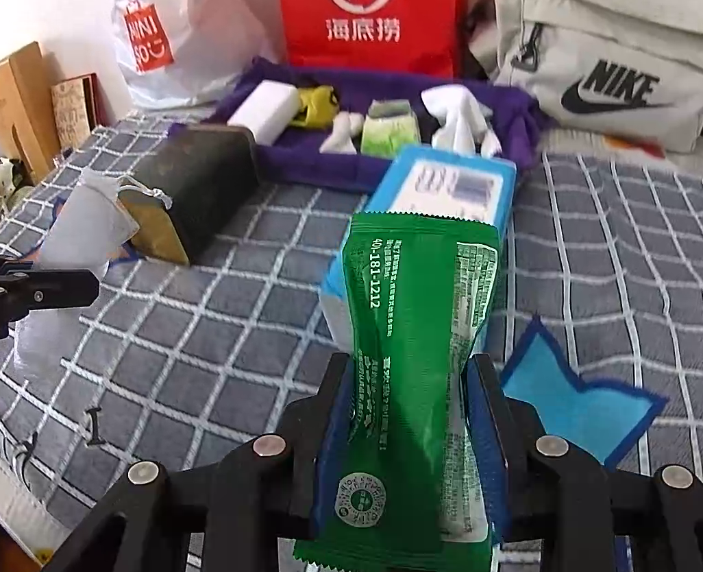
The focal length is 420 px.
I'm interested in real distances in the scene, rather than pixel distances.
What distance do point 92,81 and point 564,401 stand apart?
102.6 cm

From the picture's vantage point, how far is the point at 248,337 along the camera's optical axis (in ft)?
0.895

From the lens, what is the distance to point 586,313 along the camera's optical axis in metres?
0.254

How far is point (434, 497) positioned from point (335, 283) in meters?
0.139

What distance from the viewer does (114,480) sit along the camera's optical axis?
20.9 centimetres

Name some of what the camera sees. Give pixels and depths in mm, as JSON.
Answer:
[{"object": "green wet-wipe packet", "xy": [418, 332], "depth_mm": 123}]

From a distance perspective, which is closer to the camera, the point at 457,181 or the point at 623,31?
the point at 457,181

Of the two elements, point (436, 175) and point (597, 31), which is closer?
point (436, 175)

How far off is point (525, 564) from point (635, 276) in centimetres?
22.0

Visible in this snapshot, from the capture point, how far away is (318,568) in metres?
0.174

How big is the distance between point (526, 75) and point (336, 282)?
36.6 centimetres

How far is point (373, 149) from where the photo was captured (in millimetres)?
372

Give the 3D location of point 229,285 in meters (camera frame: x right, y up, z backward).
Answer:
(-0.091, -0.001, -0.306)

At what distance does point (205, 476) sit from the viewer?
0.264 ft

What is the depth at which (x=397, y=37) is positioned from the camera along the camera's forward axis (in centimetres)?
44.0

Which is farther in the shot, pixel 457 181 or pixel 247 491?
pixel 457 181

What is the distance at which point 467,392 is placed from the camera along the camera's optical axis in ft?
0.369

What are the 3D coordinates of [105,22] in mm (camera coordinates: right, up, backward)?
(-533, 516, -634)
